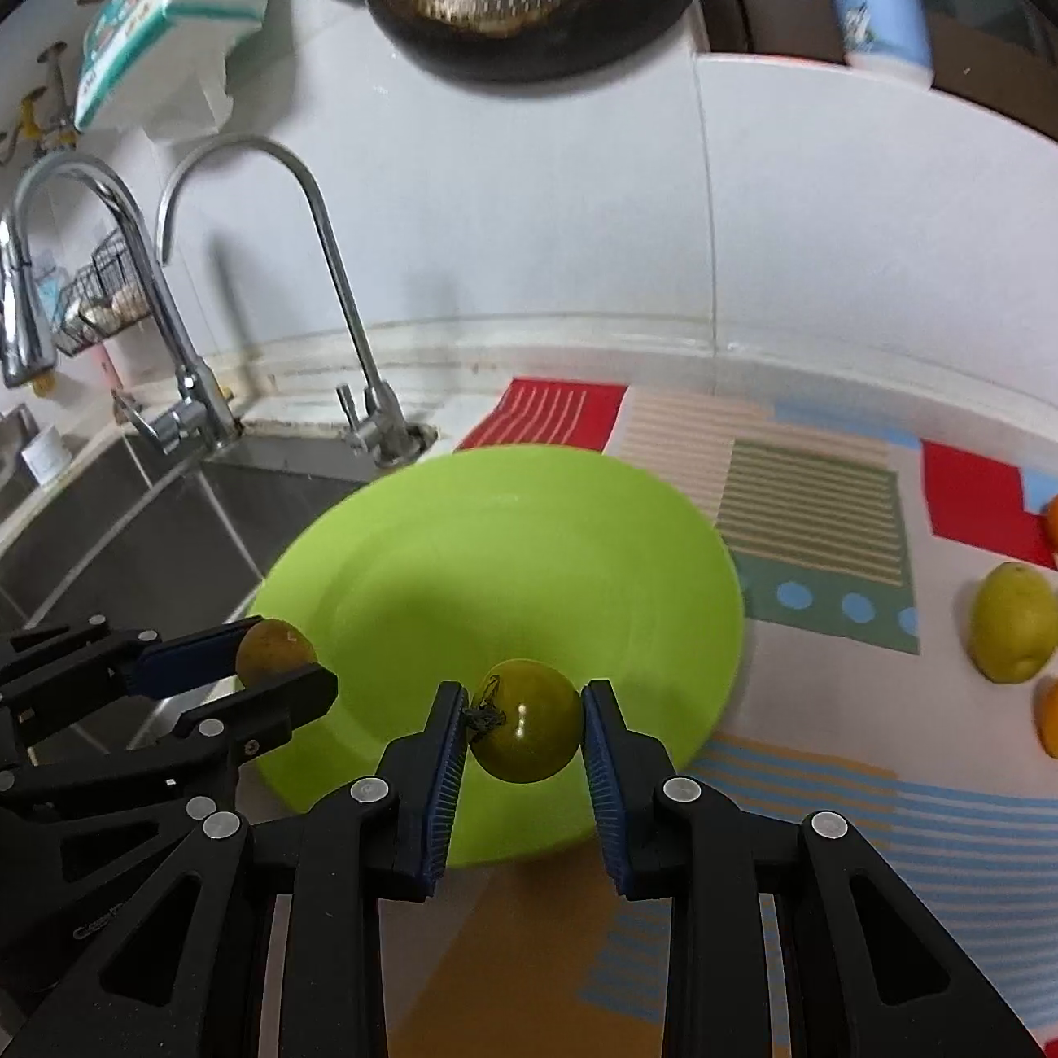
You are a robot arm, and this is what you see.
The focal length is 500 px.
Input: teleop here, will the yellow-green tomato at 527,721 fit between the pads at 1 centimetre open? Reply YES or NO.
Output: NO
Input: Please tell me the depth of the yellow-green tomato at 527,721 as seen from the camera. Report lengths in centimetres.
Output: About 10.5 centimetres
